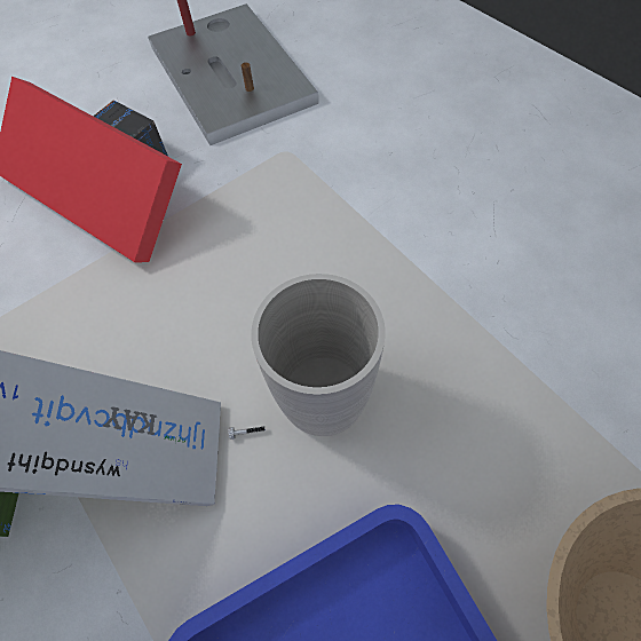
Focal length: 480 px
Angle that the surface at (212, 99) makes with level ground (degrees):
0
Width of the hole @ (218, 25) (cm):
2.2
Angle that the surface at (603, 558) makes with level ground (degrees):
58
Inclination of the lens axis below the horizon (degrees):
62
